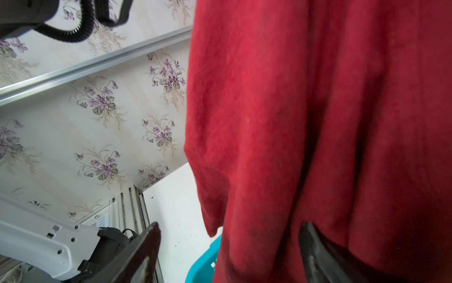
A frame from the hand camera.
how far do I still have to push forward to be even with the red cloth at [338, 90]
Answer in cm.
Answer: 0.5 centimeters
Which way and how far, horizontally and vertically, to line the fingers up with the red cloth at [338, 90], in cm?
Answer: 4.5 centimeters right; 7.6 centimeters up
